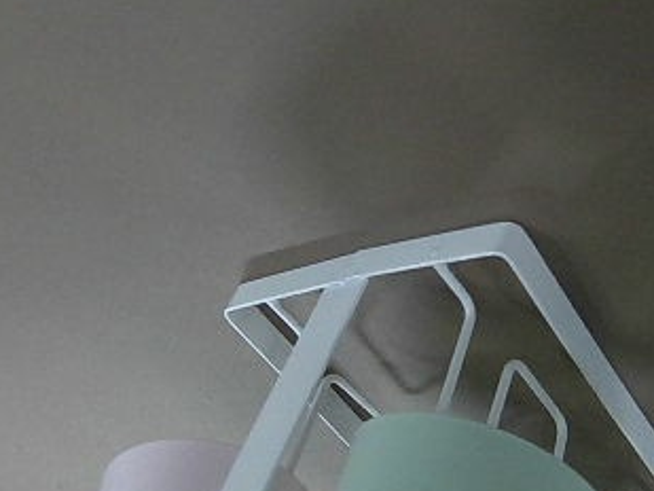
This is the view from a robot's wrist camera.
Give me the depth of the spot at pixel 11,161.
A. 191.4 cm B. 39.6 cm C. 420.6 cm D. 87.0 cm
B
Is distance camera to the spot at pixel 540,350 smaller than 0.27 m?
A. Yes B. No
B
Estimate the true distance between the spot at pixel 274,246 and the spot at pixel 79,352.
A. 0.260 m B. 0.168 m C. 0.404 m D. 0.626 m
B
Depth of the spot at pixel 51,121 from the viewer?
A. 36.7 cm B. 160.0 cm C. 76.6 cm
A
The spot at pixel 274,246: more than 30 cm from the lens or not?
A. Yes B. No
A
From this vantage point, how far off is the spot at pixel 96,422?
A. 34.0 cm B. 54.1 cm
B
